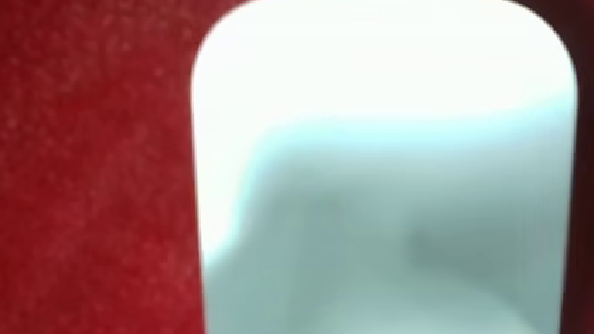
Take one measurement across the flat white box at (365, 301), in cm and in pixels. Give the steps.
Physical span: about 6.1 cm
Edge pixels: (204, 301), (560, 301)
Span in pixels = 560 - 204 = 356 px
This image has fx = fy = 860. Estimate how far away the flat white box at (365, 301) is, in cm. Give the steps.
Depth = focal length * physical span / span in pixels = 860 * 6.1 / 356 = 14.7 cm
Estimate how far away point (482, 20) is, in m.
0.133
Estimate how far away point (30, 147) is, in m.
0.170
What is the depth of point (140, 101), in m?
0.165
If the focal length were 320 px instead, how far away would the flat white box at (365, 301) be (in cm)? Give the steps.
Depth = focal length * physical span / span in pixels = 320 * 6.1 / 356 = 5.5 cm
